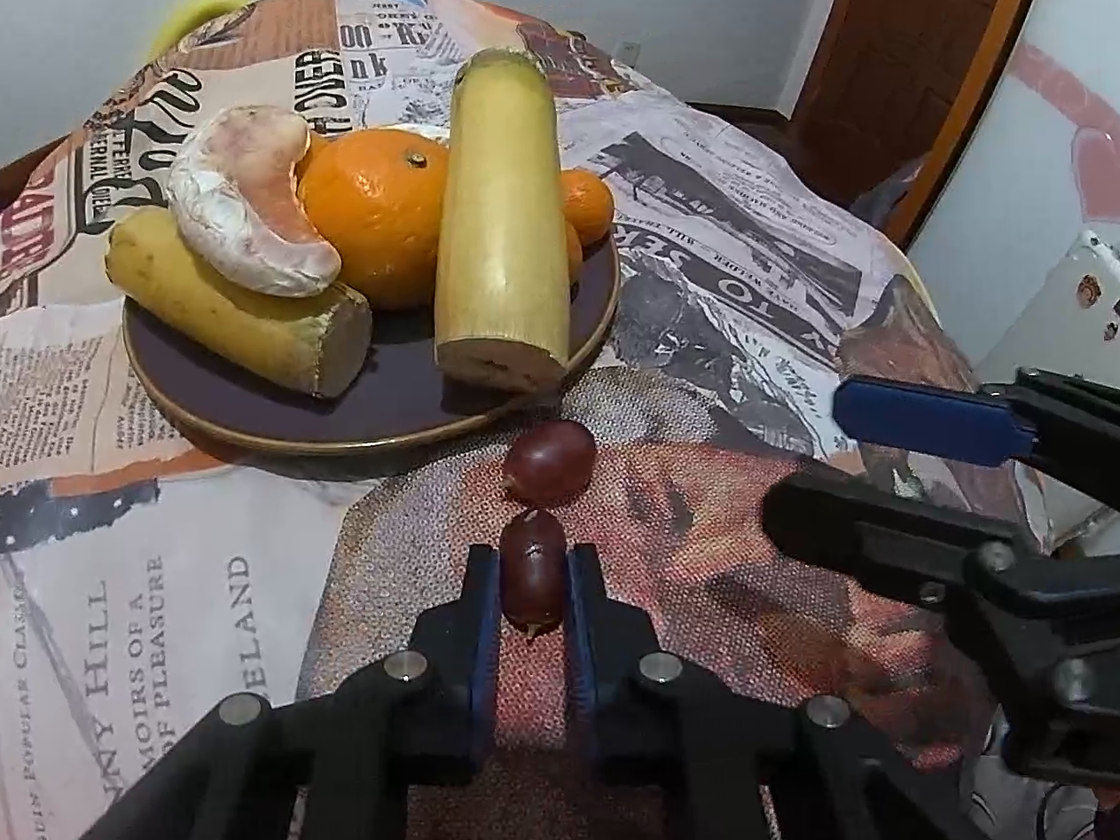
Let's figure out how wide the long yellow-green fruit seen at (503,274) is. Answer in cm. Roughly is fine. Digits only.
3
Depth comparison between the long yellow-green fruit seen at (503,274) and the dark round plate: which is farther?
dark round plate
